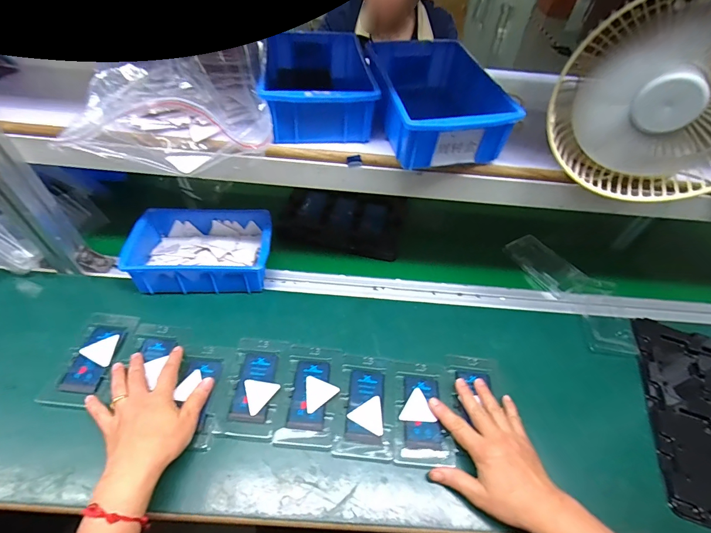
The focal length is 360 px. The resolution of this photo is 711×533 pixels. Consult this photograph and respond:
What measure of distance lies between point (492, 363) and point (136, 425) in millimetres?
444

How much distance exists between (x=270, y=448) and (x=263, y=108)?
0.38m

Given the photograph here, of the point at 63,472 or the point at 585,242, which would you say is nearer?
the point at 63,472

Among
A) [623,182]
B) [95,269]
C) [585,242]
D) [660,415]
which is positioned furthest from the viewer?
[585,242]

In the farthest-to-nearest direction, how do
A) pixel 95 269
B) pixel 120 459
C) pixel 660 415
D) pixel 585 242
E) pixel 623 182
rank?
pixel 585 242 → pixel 95 269 → pixel 660 415 → pixel 623 182 → pixel 120 459

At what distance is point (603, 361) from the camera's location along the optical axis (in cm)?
52.0

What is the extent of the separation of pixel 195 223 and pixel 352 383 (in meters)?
0.37

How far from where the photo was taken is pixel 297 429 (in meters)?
0.43

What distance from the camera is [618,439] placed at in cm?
45.8

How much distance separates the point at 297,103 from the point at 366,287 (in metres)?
0.30

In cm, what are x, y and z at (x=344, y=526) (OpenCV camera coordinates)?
(-1.2, 27.8, 38.4)

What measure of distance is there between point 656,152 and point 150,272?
0.64m

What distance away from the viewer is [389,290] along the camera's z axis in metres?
0.59

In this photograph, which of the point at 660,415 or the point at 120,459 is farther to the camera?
the point at 660,415

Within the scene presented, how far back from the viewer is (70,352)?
474 millimetres

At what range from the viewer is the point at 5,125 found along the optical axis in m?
0.42

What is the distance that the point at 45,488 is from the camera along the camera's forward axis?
385 mm

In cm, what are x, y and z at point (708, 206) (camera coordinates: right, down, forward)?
(45.0, -7.6, 45.7)

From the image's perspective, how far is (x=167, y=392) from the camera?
16.55 inches

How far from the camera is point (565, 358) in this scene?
1.715ft

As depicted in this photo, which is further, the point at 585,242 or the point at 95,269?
the point at 585,242

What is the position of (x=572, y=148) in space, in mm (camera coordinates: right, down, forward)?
(250, -136, 413)

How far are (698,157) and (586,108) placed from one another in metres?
0.13
